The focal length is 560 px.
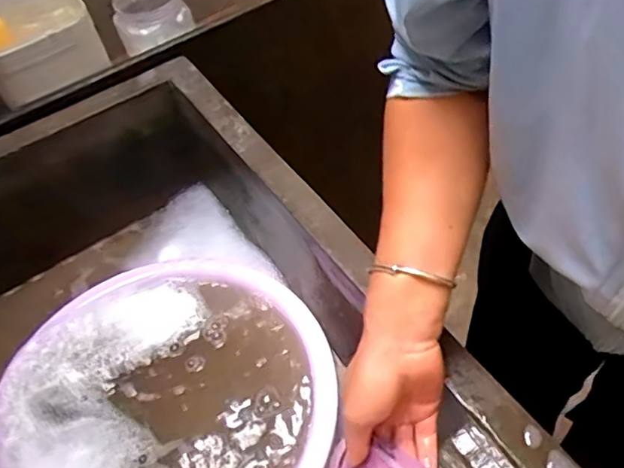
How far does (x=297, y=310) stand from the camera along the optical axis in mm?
630

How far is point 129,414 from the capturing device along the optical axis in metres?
0.590

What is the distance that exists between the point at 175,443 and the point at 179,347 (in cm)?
10.5

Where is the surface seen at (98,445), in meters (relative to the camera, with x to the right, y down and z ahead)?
(-0.211, 0.210, 0.568)

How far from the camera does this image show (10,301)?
0.811 m

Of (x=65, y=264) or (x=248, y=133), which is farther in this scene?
(x=65, y=264)

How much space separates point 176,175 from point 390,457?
55.3cm

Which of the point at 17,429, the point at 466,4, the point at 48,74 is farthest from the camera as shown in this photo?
the point at 48,74

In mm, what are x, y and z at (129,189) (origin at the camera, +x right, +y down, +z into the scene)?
(-263, -64, 824)

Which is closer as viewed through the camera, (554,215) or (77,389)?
(554,215)

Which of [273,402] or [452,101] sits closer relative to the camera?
[452,101]

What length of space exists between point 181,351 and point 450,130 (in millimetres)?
399

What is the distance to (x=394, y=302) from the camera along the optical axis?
396 millimetres

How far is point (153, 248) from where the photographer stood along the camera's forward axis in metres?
0.849

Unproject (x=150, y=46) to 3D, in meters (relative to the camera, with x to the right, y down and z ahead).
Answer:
(-0.232, -0.272, 0.821)

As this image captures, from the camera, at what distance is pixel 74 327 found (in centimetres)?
64.5

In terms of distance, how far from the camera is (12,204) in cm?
73.0

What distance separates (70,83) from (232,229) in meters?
0.295

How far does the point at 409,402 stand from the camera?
428 mm

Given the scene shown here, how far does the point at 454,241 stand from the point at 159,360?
377 mm

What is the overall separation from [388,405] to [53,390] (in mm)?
383

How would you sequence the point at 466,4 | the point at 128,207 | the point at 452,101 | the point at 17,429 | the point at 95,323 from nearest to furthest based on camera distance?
1. the point at 466,4
2. the point at 452,101
3. the point at 17,429
4. the point at 95,323
5. the point at 128,207

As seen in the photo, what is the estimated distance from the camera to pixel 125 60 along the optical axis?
32.11 inches
